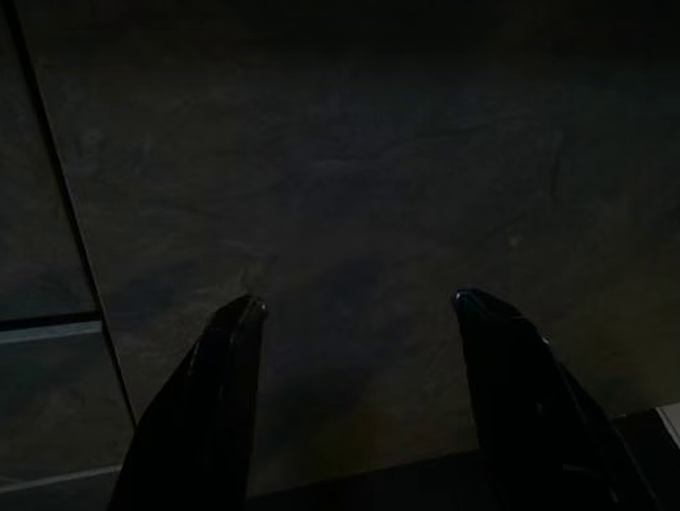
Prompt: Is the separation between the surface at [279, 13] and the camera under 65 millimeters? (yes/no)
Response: No.

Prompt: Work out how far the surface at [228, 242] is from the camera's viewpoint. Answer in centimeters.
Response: 19.4 centimeters.

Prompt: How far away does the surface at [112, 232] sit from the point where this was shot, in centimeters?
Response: 17.9 centimeters.

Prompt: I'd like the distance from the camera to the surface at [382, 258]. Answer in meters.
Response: 0.223 meters.

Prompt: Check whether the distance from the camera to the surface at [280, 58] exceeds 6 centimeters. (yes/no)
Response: Yes.

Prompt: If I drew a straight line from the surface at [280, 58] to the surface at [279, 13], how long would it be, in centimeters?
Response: 1.3 centimeters.

